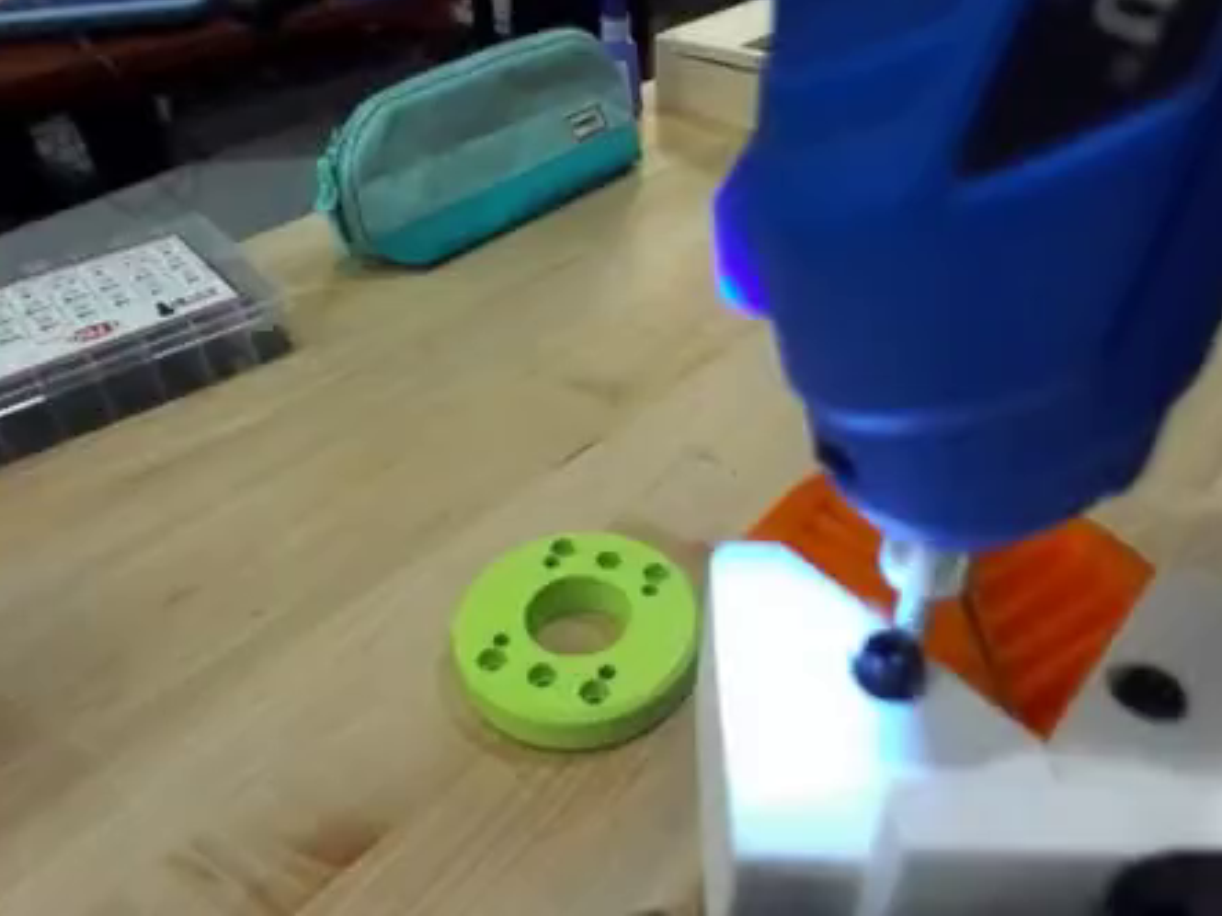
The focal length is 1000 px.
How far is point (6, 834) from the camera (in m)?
0.32
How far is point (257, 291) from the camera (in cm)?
53.2
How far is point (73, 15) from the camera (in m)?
1.29
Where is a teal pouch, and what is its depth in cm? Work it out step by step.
Position in the image: (495, 133)
Endpoints: (436, 71), (510, 225)
Size in the image = √((510 − 436)² + (225 − 71)²) = 171 px
Actual size ≈ 10.0 cm
Depth = focal length × actual size ÷ size in the image = 1000 × 10.0 ÷ 171 = 58.5 cm
